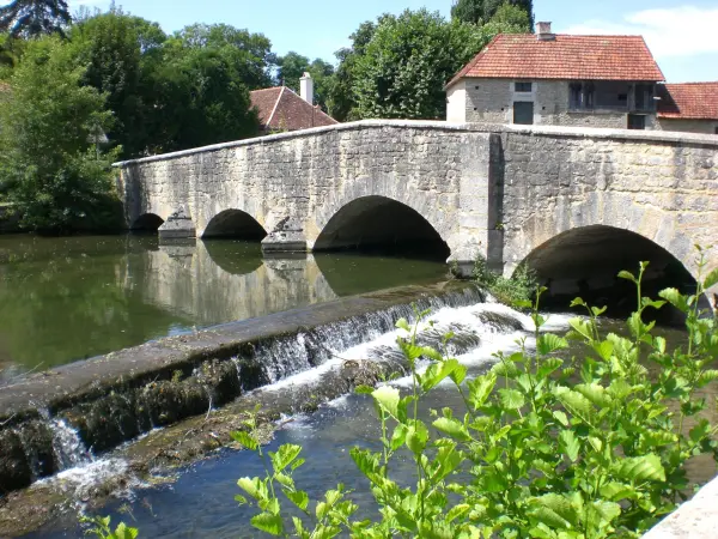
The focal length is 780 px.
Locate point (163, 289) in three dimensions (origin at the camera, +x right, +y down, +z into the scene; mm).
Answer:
(-2863, 289, 11406)

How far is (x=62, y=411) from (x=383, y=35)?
2400 cm

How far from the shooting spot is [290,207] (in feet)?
47.6

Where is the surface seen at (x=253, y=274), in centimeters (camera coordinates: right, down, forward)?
(-173, 9, 1273)

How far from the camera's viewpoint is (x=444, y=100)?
28078 mm

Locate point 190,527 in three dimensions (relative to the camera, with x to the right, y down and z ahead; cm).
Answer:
(-104, 160, 483)

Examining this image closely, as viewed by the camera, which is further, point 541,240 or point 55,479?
point 541,240

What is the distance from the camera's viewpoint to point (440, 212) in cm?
1171

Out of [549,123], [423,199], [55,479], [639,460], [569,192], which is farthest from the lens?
[549,123]

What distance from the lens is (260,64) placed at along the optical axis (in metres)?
46.9

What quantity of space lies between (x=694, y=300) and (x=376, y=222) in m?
12.3

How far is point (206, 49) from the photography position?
2855 cm

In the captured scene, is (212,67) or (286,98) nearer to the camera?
(212,67)

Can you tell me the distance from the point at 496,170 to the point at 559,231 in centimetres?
127

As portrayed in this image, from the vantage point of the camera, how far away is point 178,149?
26.1 meters

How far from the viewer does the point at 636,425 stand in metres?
2.48

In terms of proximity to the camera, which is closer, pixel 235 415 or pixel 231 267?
pixel 235 415

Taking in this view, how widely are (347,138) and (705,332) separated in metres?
10.4

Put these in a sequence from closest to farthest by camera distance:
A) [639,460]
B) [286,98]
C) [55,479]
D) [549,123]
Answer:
1. [639,460]
2. [55,479]
3. [549,123]
4. [286,98]

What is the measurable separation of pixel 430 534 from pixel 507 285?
29.7 feet

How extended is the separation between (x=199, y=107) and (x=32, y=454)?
2256cm

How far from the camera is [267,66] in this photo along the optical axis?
57906 millimetres

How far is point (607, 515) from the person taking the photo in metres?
2.07
